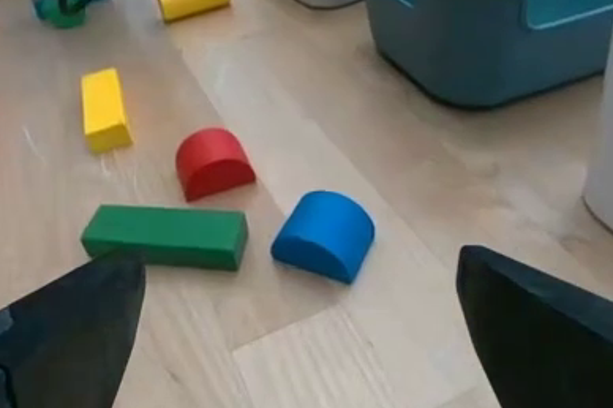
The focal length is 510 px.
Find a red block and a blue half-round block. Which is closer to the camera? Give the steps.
Red block: pixel (215, 162), depth ≈ 25.2 cm
Blue half-round block: pixel (324, 234), depth ≈ 20.6 cm
Comparison: 20.6 < 25.2
Closer to the camera: blue half-round block
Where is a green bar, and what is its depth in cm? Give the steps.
Pixel: (166, 236)
Endpoints: (83, 232), (245, 241)
Apparent size = √((245 − 83)² + (241 − 232)²) = 162 px
True size ≈ 7.6 cm
Distance from the camera = focal length × true size / apparent size = 510 × 7.6 / 162 = 23.9 cm
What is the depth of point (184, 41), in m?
0.403
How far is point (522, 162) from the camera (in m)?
0.248
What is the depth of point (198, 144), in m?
0.265
